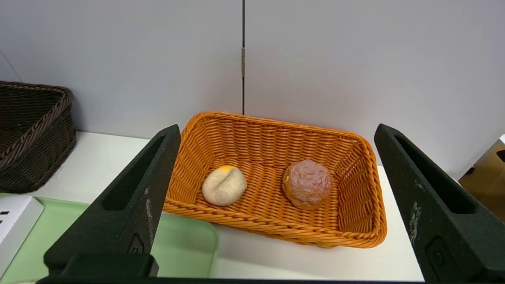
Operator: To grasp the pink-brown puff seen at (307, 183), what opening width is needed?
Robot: approx. 72 mm
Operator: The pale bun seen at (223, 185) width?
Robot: approx. 66 mm
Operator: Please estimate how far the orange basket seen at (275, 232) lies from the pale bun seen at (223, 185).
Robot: approx. 115 mm
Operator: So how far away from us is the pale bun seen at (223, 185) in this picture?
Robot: approx. 379 mm
